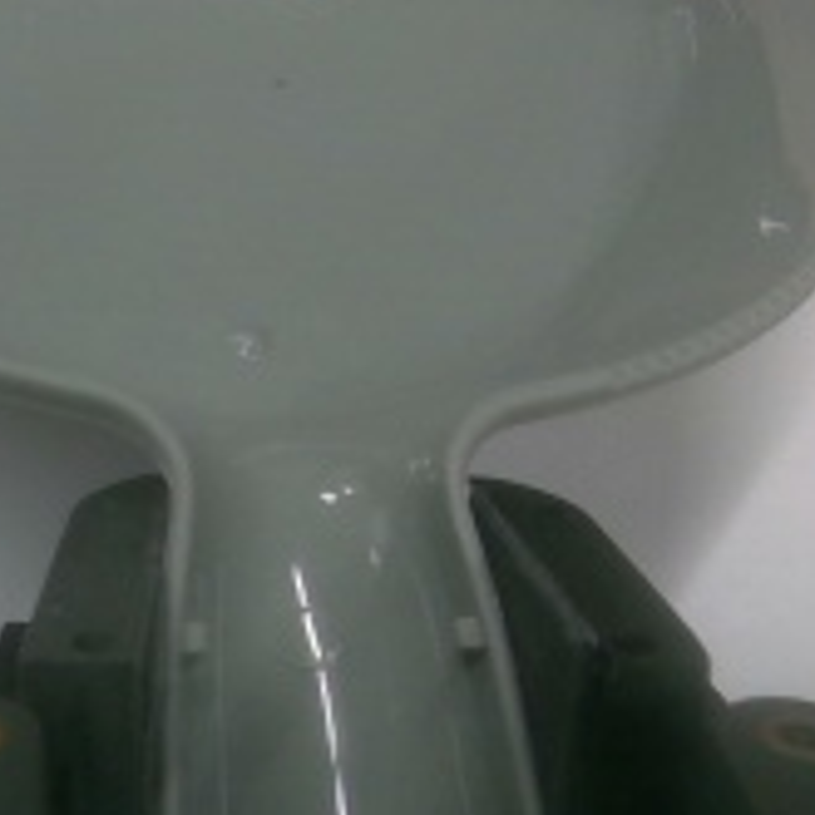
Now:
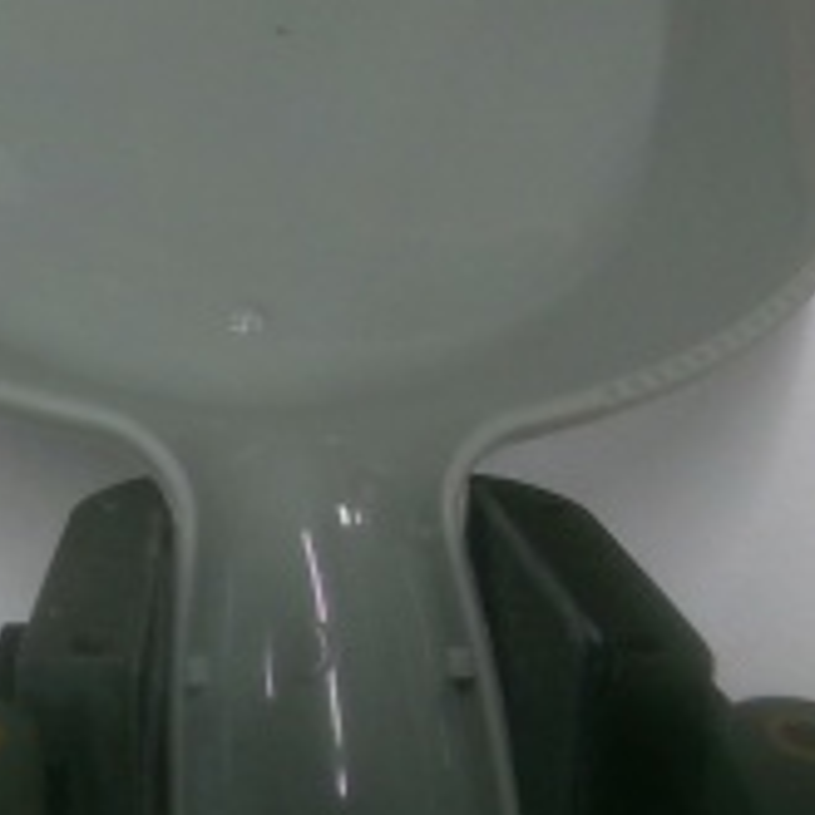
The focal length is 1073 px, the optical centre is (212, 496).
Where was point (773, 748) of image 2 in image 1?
on the gripper
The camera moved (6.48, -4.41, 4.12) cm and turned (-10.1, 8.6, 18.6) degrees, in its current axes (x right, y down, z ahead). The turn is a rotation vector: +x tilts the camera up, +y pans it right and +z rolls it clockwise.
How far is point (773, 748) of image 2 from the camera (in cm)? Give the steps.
Match in image 1: it moves with the camera, so can't triangulate
Estimated depth ≈ 6.6 cm
